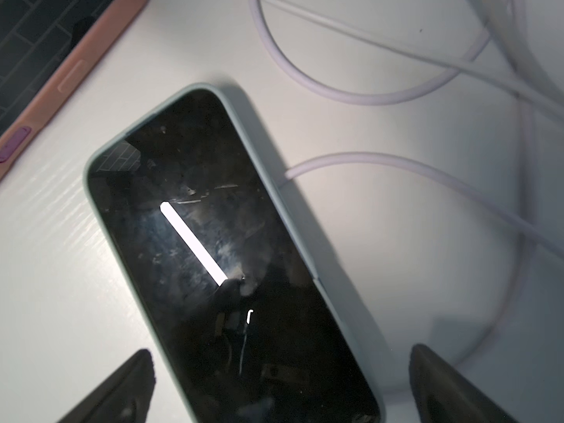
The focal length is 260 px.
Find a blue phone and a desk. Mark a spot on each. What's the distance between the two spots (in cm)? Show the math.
Blue phone: at (212, 229), depth ≈ 10.9 cm
Desk: at (18, 308), depth ≈ 12.6 cm
Gap across the image ≈ 10.5 cm
Depth gap = 12.6 - 10.9 = 1.7 cm
Total distance = sqrt(gap across the image^2 + depth gap^2) = sqrt(10.5^2 + 1.7^2) = 10.6 cm
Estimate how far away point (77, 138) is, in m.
0.125
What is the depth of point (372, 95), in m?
0.115
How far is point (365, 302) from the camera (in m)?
0.112
